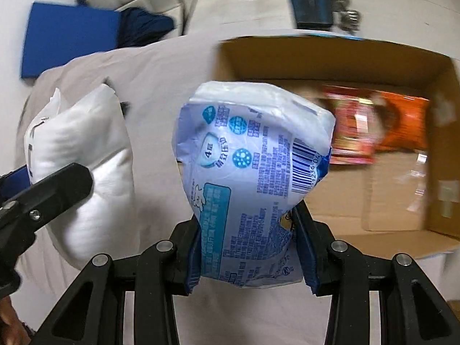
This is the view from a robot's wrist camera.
Sorting detections by x ascending, would the brown cardboard box near 364,210 come after or before an object sitting exactly at the image centre?
Options: before | after
Answer:
after
Suppose the image is cut in two down the middle and only the left piece is saved. Is the part of the brown cardboard box near 364,210 in the saved piece?
Options: yes | no
Answer:
no
Would turning the camera right swing it toward or away from the barcode near 306,159?
Options: away from | toward
Answer:
toward
